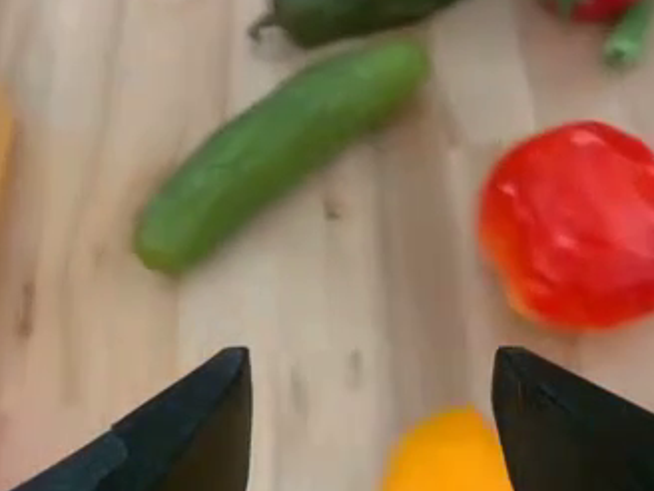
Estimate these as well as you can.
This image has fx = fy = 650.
The side of the gripper that the red tomato at (x=589, y=222) is on is the right.
The approach-axis offset between the TCP and the red tomato at (x=589, y=222) is 4.7 inches.
